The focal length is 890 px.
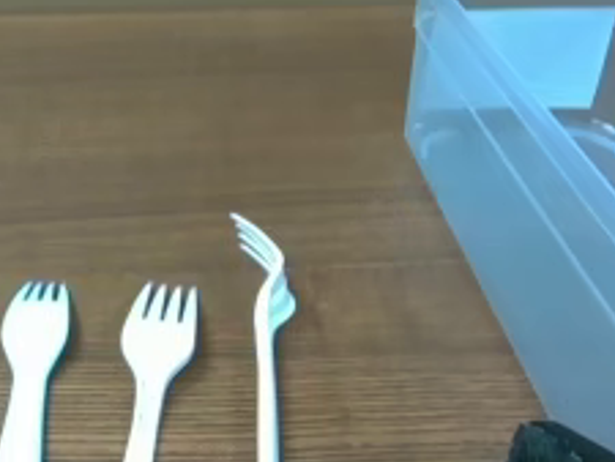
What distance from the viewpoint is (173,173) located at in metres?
0.445

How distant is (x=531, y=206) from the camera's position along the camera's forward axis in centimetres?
33.8

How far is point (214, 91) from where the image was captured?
51.8cm

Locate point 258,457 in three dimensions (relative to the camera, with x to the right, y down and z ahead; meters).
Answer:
(-0.018, 0.077, 0.313)

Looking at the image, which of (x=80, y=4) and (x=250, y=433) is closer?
(x=250, y=433)

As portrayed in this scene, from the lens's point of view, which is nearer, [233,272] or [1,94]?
[233,272]

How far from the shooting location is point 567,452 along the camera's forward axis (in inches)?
3.70

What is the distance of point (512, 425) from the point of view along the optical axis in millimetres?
342

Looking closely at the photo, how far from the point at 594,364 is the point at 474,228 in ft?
0.339

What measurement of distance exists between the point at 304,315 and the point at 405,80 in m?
0.220

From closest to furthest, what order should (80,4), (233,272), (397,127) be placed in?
(233,272) < (397,127) < (80,4)

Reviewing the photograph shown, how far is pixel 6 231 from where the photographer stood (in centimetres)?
39.3

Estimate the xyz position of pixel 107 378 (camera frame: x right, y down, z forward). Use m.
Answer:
(-0.075, 0.056, 0.331)

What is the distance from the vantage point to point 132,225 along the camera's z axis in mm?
408

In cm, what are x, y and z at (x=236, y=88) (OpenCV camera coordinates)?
(-4.2, -8.3, 52.3)

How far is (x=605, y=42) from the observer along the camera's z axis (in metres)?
0.490

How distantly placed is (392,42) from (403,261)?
227 millimetres

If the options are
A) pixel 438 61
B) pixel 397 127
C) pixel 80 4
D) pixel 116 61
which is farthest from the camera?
pixel 80 4

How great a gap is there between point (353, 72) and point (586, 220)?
27.8 centimetres

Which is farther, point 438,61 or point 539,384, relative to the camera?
point 438,61

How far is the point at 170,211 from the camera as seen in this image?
41.9 centimetres

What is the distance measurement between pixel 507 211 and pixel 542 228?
0.031 m

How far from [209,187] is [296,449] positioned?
0.160 m
